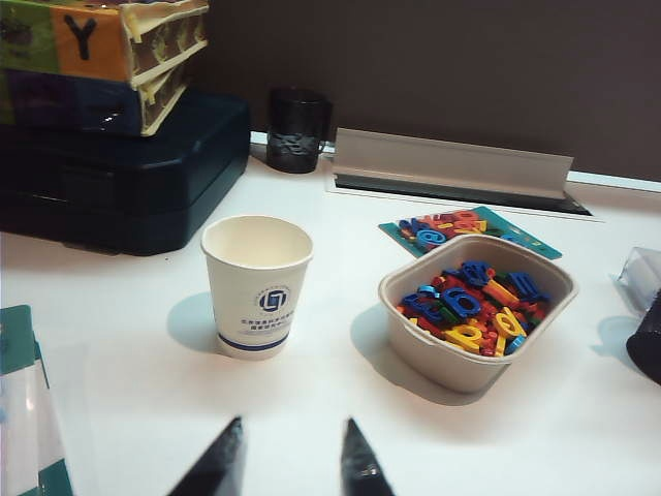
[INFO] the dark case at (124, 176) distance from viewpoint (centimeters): 39
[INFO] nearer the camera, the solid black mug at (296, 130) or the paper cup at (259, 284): paper cup
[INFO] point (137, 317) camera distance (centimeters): 36
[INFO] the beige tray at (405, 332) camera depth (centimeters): 33
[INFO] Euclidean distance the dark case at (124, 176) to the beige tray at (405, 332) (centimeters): 26
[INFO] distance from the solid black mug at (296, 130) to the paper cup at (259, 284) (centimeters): 38
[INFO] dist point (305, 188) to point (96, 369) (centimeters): 36
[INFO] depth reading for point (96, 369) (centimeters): 31
